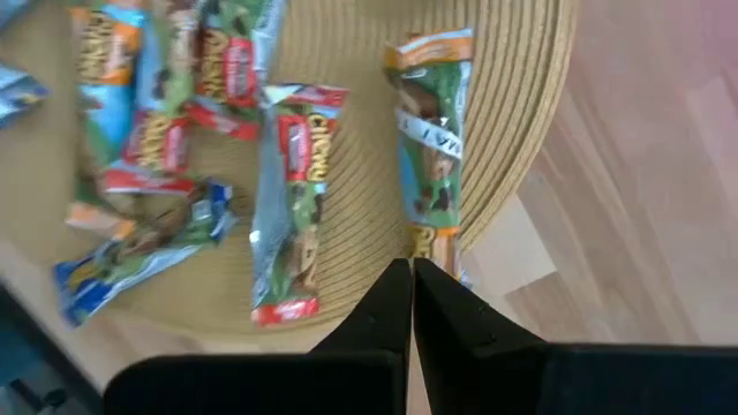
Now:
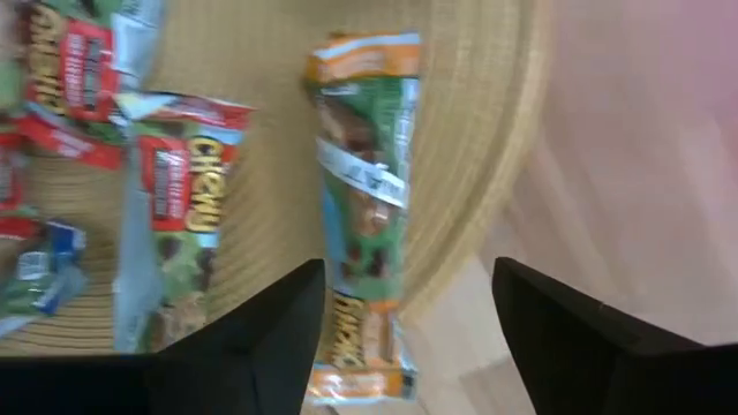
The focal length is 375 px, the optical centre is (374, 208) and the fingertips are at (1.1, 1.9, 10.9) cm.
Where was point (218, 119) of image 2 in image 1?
[326, 100]
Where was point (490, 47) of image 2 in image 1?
[527, 33]
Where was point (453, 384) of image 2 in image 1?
[501, 299]
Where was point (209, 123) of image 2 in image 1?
[319, 104]
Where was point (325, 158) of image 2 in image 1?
[403, 125]
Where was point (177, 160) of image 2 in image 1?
[302, 131]
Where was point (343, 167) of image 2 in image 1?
[416, 131]
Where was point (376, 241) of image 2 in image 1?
[443, 184]
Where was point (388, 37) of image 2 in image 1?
[448, 33]
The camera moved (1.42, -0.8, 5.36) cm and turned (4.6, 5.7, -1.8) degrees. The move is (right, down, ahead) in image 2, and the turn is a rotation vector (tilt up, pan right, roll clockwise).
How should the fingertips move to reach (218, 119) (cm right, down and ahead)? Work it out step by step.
In image 1: (326, 100)
Lens distortion: small
Corrected for the turn = (326, 100) rotated by (-4.6, -5.7, 1.8) degrees = (292, 128)
Disparity in x = 292 - 218 = 74 px
Pixels from centre = 292 - 374 = -82 px
Depth = (focal length * move right - pixels from centre * move ahead) / disparity = (375 * 1.42 - (-82) * 5.36) / 74 = (532.5 - (-439.52)) / 74 = 972.02 / 74 = 13.1 cm
Right of the camera = (x - centre x) * depth / focal length = (218 - 374) * 13.1 / 375 = -5.4 cm
Down from the camera = (y - centre y) * depth / focal length = (119 - 208) * 13.1 / 375 = -3.1 cm
From the fingertips = (right, down, depth) - fingertips = (-5.4, -3.1, 13.1) - (1.1, 1.9, 10.9) = (-6.5, -5.0, 2.2) cm
Is that point where the fingertips would close? no
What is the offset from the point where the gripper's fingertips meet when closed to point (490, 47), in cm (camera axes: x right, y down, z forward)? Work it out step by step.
In image 1: (527, 33)
Lens distortion: small
Corrected for the turn = (527, 33) rotated by (-4.6, -5.7, 1.8) degrees = (485, 78)
Disparity in y = 78 - 47 = 31 px
Pixels from centre = 78 - 208 = -130 px
Depth = (focal length * move down - pixels from centre * move ahead) / disparity = (375 * (-0.8) - (-130) * 5.36) / 31 = (-300 - (-696.8)) / 31 = 396.8 / 31 = 12.8 cm
Right of the camera = (x - centre x) * depth / focal length = (490 - 374) * 12.8 / 375 = 4.0 cm
Down from the camera = (y - centre y) * depth / focal length = (47 - 208) * 12.8 / 375 = -5.5 cm
From the fingertips = (right, down, depth) - fingertips = (4.0, -5.5, 12.8) - (1.1, 1.9, 10.9) = (2.9, -7.4, 1.9) cm
Is that point where the fingertips would close? no
